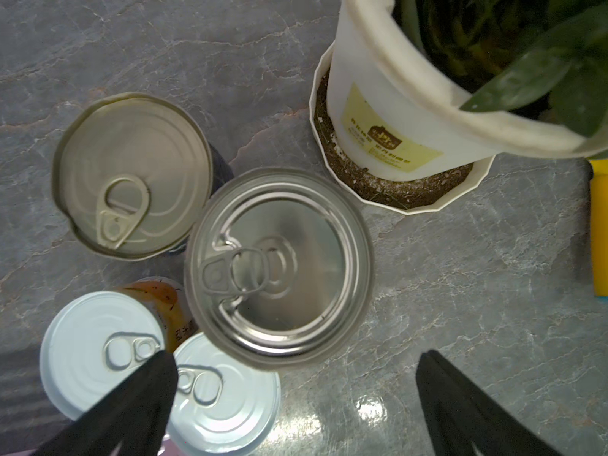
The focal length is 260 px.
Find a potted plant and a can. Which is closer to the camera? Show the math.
Potted plant: at (564, 60), depth: about 7.4 cm
Can: at (139, 170), depth: about 11.9 cm
Comparison: 7.4 < 11.9
Closer: potted plant
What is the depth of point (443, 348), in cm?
22.4
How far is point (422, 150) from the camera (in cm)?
14.4
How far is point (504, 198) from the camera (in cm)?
23.3
